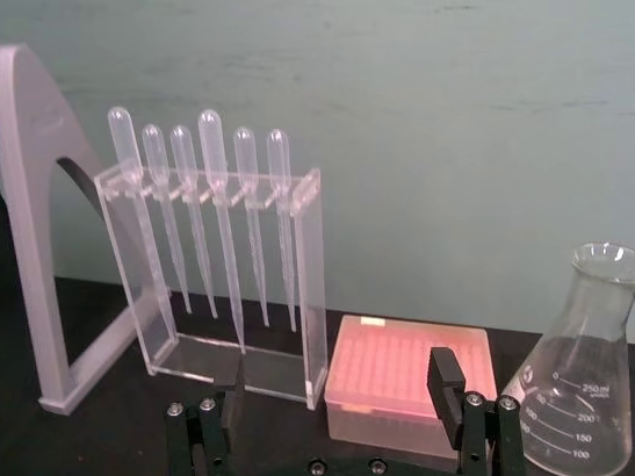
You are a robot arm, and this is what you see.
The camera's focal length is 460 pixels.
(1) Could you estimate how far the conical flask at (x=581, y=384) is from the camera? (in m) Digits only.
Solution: 0.291
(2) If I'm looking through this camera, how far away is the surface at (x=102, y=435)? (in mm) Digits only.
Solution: 353
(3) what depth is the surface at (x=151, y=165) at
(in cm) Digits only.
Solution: 31.7
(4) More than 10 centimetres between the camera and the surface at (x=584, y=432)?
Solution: yes
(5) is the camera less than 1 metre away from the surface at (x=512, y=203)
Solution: yes
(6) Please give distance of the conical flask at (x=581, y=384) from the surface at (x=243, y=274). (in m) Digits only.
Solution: 0.626
